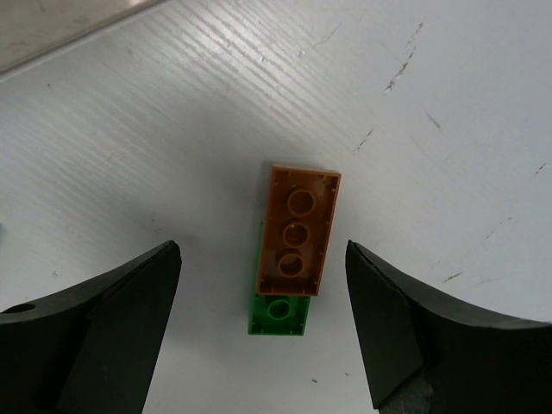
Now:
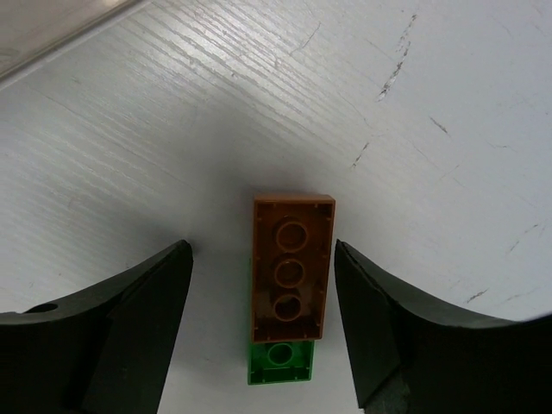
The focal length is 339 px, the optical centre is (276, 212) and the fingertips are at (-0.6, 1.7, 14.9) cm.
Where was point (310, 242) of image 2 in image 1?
[315, 209]
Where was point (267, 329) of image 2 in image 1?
[271, 283]
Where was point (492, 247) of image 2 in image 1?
[471, 234]
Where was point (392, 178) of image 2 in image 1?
[389, 163]
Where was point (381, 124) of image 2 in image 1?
[384, 115]
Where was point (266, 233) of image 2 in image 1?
[279, 197]
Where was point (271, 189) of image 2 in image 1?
[284, 161]
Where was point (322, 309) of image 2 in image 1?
[320, 268]
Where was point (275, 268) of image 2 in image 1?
[284, 230]
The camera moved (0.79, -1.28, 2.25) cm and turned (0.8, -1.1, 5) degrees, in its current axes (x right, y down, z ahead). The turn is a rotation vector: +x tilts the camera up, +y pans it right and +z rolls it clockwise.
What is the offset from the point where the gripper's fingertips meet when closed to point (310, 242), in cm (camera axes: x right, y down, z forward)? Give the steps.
Match in image 1: (315, 209)
Lens distortion: small
Without the rotation = (315, 209) rotated by (-0.8, 1.1, -5) degrees = (321, 210)
Parallax in y = 210 - 242 = -32 px
Pixels from centre = 210 - 212 = -2 px
Depth = (focal length * move down - pixels from centre * move ahead) / parallax = (339 * (-1.28) - (-2) * 2.25) / (-32) = (-433.92 - (-4.5)) / (-32) = -429.42 / (-32) = 13.4 cm
Right of the camera = (x - centre x) * depth / focal length = (310 - 276) * 13.4 / 339 = 1.3 cm
Down from the camera = (y - centre y) * depth / focal length = (242 - 212) * 13.4 / 339 = 1.2 cm
Offset = (right, down, depth) - fingertips = (1.3, 1.2, 13.4) - (-0.6, 1.7, 14.9) = (1.9, -0.5, -1.5) cm
Between the fingers? maybe
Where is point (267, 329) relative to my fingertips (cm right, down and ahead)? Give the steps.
Match in image 1: (271, 283)
Lens distortion: small
Without the rotation = (271, 283) rotated by (-0.8, 1.1, -5) degrees = (284, 288)
Parallax in y = 288 - 329 = -41 px
Pixels from centre = 288 - 212 = 76 px
Depth = (focal length * move down - pixels from centre * move ahead) / parallax = (339 * (-1.28) - 76 * 2.25) / (-41) = (-433.92 - 171) / (-41) = -604.92 / (-41) = 14.8 cm
Right of the camera = (x - centre x) * depth / focal length = (267 - 276) * 14.8 / 339 = -0.4 cm
Down from the camera = (y - centre y) * depth / focal length = (329 - 212) * 14.8 / 339 = 5.1 cm
Offset = (right, down, depth) - fingertips = (-0.4, 5.1, 14.8) - (-0.6, 1.7, 14.9) = (0.2, 3.4, -0.1) cm
Between the fingers? no
